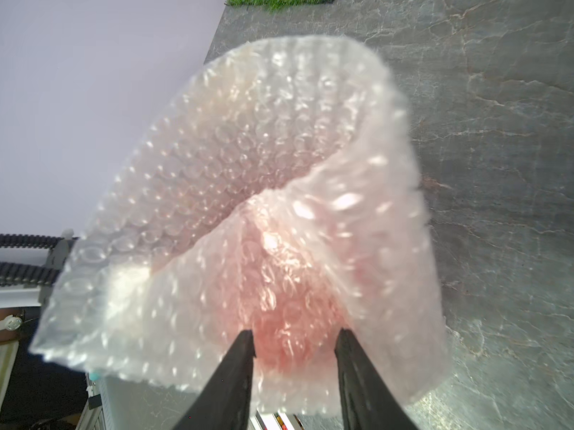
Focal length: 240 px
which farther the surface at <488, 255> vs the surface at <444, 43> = surface at <444, 43>
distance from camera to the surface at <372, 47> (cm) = 29
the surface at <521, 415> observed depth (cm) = 18
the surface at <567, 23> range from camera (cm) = 19
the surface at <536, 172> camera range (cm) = 19
